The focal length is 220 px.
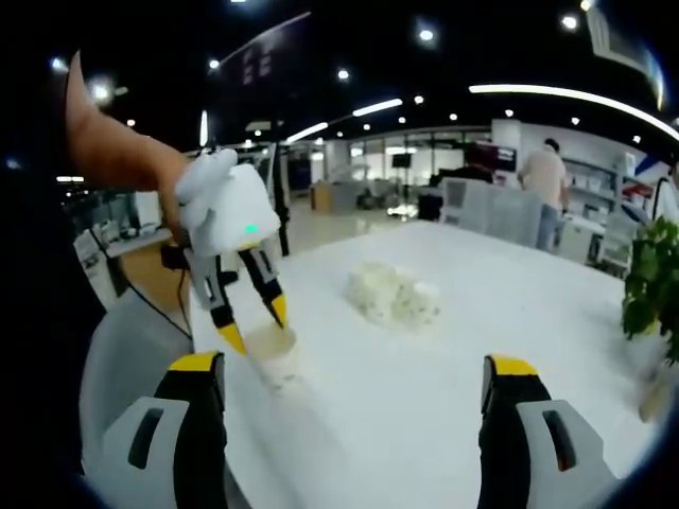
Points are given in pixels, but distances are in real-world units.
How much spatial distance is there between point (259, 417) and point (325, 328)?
0.705ft

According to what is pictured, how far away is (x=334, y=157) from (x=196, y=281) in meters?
6.235

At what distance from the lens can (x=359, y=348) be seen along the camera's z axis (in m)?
0.355

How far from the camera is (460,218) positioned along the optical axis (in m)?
1.095

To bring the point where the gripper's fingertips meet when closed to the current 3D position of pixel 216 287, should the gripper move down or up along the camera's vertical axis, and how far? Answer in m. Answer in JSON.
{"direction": "up", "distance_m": 0.026}

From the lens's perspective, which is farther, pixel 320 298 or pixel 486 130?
pixel 486 130

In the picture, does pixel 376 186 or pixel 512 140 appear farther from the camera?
pixel 376 186

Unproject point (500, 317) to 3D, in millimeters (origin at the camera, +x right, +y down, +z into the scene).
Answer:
(321, 129, 390)

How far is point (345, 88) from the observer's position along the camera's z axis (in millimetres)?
3393

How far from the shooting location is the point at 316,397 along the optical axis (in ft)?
0.861

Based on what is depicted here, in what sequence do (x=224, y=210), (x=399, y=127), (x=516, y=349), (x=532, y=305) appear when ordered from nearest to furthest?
(x=224, y=210)
(x=516, y=349)
(x=532, y=305)
(x=399, y=127)

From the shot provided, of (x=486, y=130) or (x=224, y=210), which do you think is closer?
(x=224, y=210)

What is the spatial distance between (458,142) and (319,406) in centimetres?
611.4

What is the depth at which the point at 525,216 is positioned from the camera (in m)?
0.797

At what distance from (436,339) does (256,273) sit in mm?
315

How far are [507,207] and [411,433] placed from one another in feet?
3.485

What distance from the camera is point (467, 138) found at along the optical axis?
448.2 centimetres

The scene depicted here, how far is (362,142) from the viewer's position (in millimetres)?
5570

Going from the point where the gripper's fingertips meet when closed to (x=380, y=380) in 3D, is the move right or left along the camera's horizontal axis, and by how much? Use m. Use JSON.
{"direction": "right", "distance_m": 0.032}

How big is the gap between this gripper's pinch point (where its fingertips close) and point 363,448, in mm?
174

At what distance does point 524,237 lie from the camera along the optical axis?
2.653ft

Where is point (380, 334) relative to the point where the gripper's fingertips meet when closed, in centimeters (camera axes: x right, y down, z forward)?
(4.4, 8.5, 26.0)

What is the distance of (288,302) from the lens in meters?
0.497

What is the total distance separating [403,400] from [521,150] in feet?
17.045

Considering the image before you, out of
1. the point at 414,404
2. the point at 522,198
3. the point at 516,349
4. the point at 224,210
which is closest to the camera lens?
the point at 224,210

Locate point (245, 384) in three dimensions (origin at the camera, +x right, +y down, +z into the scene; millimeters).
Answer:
(-158, 192, 272)

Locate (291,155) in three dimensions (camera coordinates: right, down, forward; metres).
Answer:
(-1.650, -2.864, 5.685)
